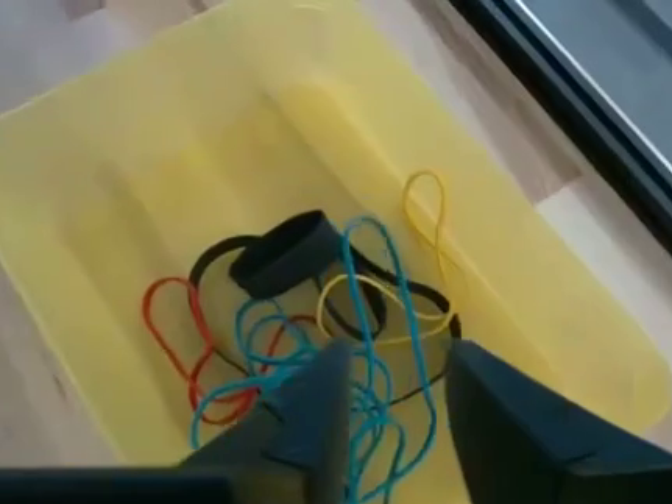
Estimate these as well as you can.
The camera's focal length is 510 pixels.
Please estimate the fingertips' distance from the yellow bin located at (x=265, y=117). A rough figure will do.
22 cm
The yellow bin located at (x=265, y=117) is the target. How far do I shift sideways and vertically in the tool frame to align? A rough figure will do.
left 6 cm / up 4 cm
